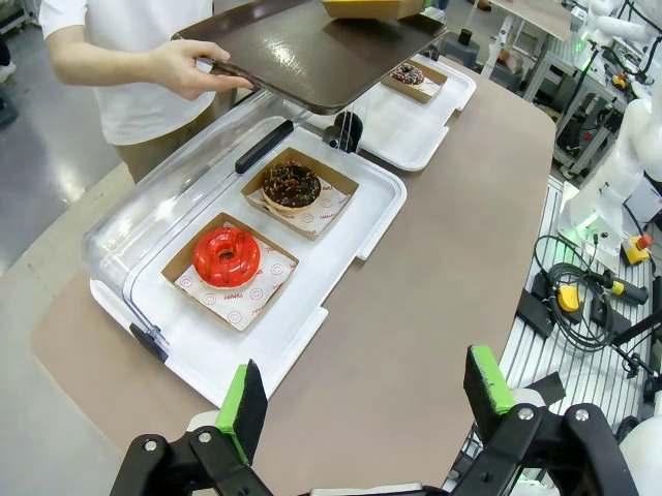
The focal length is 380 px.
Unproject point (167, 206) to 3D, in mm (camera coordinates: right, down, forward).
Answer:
(-201, -57, 431)

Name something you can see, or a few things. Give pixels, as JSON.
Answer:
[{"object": "clear hinged lid", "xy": [155, 229]}]

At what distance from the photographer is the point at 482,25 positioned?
3242 mm

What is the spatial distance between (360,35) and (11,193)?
2.096m

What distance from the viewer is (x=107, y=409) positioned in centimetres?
39.3

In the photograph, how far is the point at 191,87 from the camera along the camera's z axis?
1.367 ft

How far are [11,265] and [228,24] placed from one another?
1.663m

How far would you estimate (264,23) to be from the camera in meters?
0.519

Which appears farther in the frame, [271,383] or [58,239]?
[58,239]

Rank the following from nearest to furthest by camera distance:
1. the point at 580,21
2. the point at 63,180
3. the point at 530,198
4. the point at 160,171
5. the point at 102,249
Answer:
the point at 102,249, the point at 160,171, the point at 530,198, the point at 63,180, the point at 580,21

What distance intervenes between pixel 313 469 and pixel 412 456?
12.6 centimetres

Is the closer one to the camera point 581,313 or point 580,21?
point 581,313

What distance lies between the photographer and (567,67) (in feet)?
5.356

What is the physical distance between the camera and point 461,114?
813 mm

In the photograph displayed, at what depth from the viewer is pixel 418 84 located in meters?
0.803

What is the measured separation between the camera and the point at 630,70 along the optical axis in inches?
66.25

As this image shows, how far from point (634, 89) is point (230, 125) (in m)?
2.318

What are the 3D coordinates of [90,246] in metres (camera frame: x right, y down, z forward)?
(-0.247, -0.006, 0.333)
